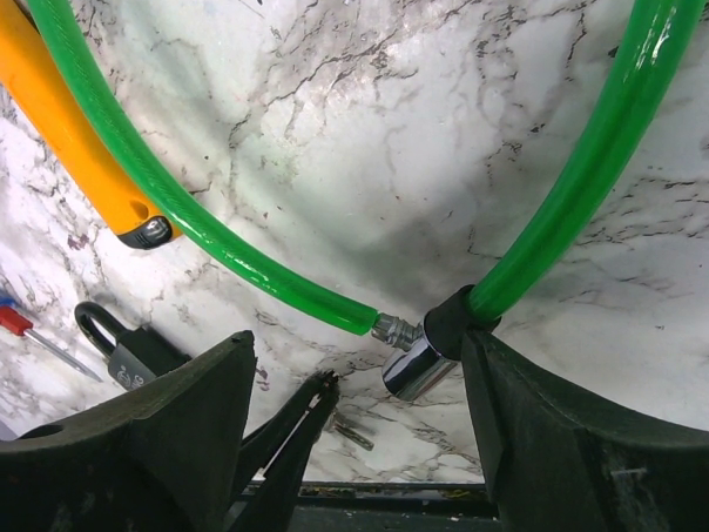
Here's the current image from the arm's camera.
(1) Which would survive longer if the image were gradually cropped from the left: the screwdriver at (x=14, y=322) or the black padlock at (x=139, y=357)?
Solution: The black padlock.
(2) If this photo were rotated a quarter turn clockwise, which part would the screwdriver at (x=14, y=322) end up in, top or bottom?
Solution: Top.
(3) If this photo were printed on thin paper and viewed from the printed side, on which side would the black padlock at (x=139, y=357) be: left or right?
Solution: Left.
